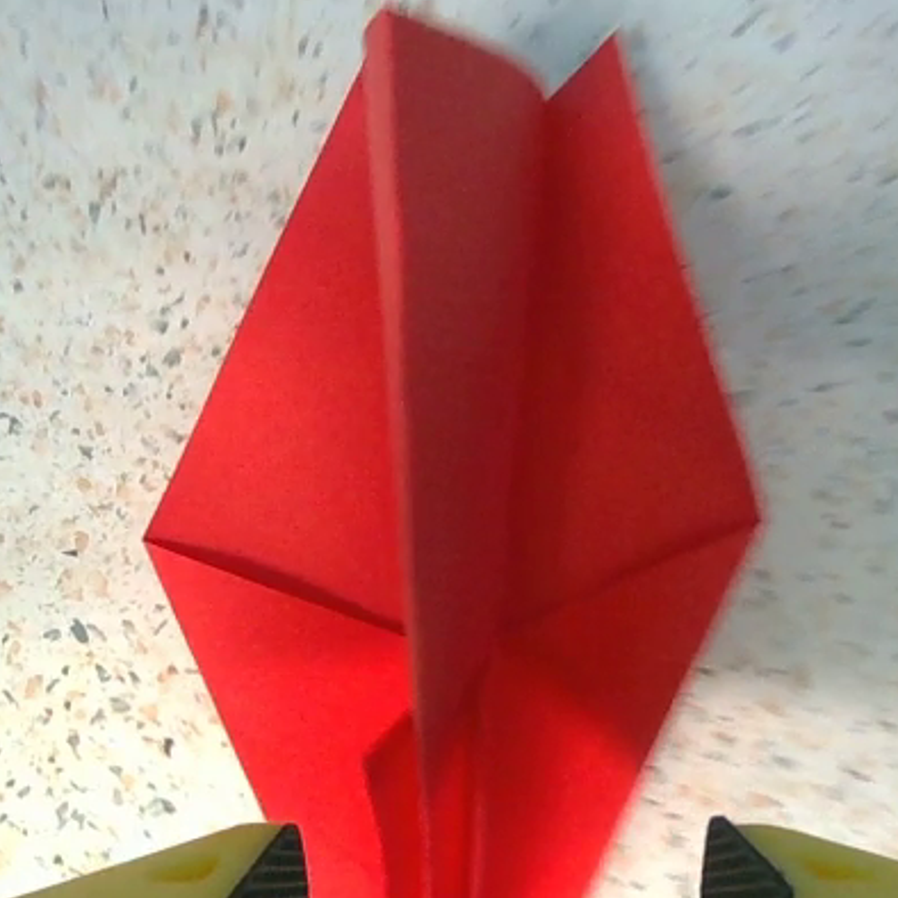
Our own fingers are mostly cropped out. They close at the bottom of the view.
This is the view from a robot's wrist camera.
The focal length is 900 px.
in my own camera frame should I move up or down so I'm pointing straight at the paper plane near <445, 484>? To point straight at the paper plane near <445, 484>, the robot's hand shifts in its camera picture up.
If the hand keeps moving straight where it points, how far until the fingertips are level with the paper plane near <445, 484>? The along-axis distance from the fingertips to the paper plane near <445, 484> works out to 62 mm.
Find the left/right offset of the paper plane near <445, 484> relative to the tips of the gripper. The sideways correction needed to align the end effector with the paper plane near <445, 484> is 9 mm left.
